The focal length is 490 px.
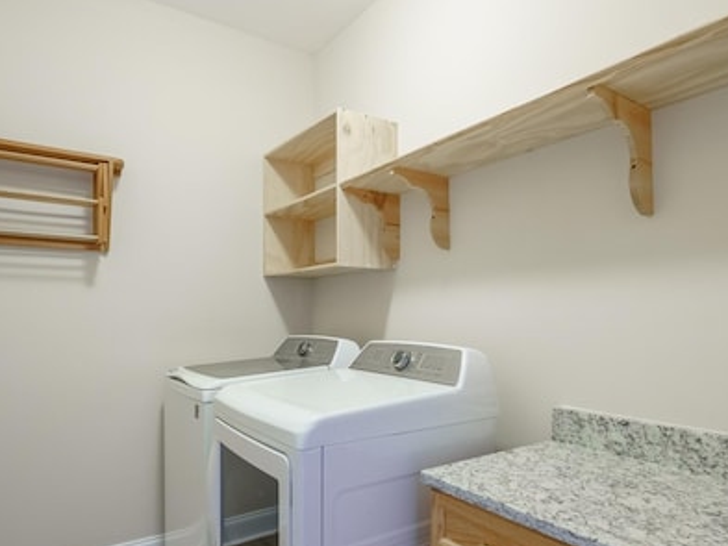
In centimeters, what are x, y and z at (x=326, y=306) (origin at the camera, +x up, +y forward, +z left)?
(-19, 264, 19)

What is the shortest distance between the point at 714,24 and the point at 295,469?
47.6 inches

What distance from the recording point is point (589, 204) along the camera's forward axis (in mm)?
1392

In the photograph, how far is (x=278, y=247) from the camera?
2.63m

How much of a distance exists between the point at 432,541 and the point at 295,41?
254cm

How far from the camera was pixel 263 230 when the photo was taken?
263 centimetres

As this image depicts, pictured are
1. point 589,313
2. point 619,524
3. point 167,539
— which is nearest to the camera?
point 619,524

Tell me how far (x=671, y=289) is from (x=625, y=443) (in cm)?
41

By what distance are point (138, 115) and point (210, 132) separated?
319mm

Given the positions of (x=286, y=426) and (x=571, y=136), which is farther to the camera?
(x=571, y=136)

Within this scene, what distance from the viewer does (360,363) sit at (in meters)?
1.93

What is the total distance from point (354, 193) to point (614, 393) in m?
1.23

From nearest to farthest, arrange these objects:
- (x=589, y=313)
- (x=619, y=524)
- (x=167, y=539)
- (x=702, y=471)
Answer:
(x=619, y=524), (x=702, y=471), (x=589, y=313), (x=167, y=539)

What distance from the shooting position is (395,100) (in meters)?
2.21

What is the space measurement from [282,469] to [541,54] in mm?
1415

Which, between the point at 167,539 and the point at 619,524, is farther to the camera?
the point at 167,539

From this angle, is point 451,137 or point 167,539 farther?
point 167,539

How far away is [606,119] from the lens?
4.29 feet

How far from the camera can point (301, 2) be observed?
2.43 meters

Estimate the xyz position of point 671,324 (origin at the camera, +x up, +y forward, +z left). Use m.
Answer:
(-0.13, 1.17, -0.76)

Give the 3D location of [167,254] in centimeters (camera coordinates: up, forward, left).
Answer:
(7, 237, 90)

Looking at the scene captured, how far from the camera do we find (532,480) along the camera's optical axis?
1.04m

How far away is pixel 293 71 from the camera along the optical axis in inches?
112
